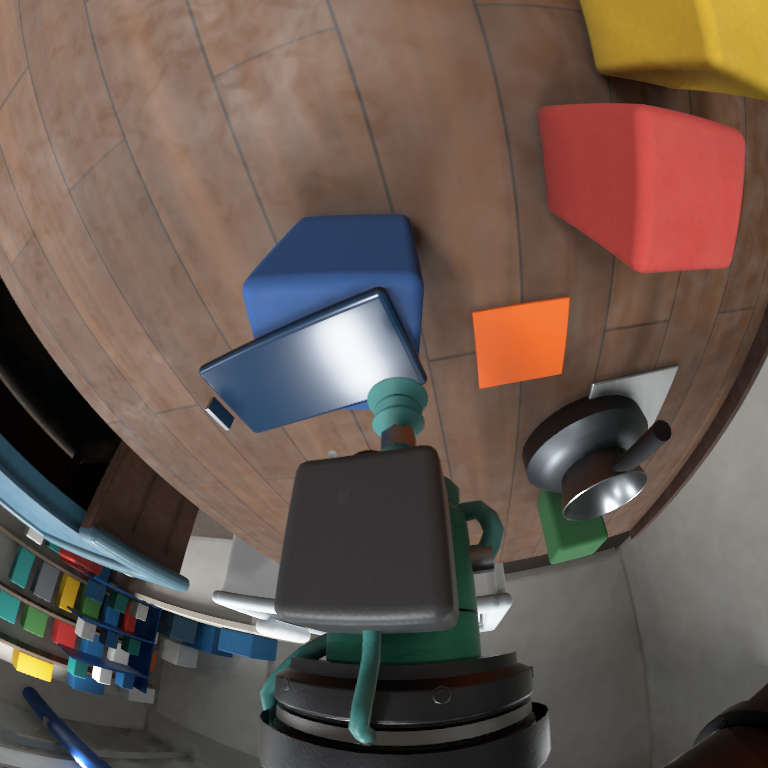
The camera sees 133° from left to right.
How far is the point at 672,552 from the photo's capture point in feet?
7.242

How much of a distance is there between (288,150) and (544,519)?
624 millimetres

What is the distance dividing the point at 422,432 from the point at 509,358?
149 millimetres

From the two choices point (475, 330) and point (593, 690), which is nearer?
point (475, 330)

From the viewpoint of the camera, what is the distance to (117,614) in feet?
8.346

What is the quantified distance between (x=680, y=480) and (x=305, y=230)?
33.95 inches

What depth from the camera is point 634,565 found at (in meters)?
2.999

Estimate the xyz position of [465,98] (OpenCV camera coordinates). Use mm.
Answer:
(58, -205, 170)

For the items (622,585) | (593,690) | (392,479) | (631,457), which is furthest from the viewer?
(622,585)

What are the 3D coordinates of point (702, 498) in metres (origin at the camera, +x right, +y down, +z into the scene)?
(2.834, 1.019, 1.835)

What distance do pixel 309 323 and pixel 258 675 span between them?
558.9 centimetres

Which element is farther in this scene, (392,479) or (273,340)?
(273,340)

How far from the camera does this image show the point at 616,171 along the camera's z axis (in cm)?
11.3

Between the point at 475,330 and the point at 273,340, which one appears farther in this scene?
the point at 475,330

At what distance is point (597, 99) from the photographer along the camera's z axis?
15.0 cm

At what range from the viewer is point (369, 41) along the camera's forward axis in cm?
14.1

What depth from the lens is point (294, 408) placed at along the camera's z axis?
18.6cm

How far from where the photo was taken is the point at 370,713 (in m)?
0.034

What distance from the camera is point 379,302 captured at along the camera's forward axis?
140 mm

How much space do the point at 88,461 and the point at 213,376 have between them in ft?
11.381

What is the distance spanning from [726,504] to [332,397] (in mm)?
3233

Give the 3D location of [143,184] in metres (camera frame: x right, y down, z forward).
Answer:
(-0.214, -0.178, 0.201)

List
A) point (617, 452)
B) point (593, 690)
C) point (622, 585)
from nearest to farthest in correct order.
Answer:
point (617, 452)
point (593, 690)
point (622, 585)
